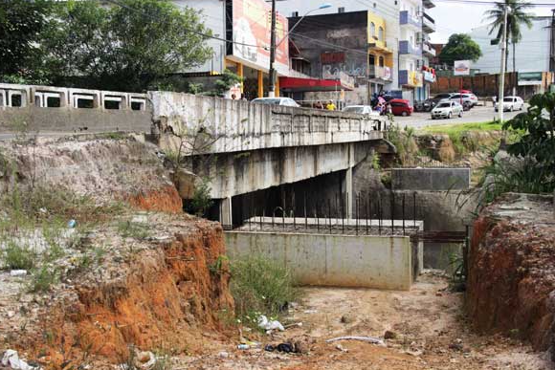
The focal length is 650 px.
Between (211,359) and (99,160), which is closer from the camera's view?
(211,359)

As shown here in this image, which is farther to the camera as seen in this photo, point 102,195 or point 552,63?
point 552,63

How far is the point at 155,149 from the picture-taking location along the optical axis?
43.0 feet

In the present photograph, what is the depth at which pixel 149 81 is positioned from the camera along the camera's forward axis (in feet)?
105

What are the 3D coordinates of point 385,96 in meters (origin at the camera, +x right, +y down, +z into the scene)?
(9.22, -7.62, 55.60)

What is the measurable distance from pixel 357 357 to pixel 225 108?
30.2 feet

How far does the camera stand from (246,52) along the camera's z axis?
39040 millimetres

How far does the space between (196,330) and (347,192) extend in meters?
20.6

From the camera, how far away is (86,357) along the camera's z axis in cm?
545

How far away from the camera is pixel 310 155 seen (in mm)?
22470

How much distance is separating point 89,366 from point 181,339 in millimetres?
1796

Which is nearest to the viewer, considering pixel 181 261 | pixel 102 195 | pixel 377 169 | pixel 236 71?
pixel 181 261

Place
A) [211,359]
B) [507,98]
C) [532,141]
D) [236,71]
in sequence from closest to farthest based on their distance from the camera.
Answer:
[211,359]
[532,141]
[236,71]
[507,98]

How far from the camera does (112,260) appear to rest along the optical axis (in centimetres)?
713

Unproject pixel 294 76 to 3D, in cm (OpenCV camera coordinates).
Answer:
(129, -833, 5002)

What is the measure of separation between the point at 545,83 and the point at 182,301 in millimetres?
71918

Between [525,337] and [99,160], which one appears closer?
[525,337]

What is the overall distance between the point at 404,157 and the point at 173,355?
25.4 meters

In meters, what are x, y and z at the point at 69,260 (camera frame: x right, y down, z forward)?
(-2.21, 0.80, 6.90)

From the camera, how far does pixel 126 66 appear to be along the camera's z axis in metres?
31.3

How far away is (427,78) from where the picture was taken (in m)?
71.9

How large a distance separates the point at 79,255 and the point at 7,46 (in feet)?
56.2

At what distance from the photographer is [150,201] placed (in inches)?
466
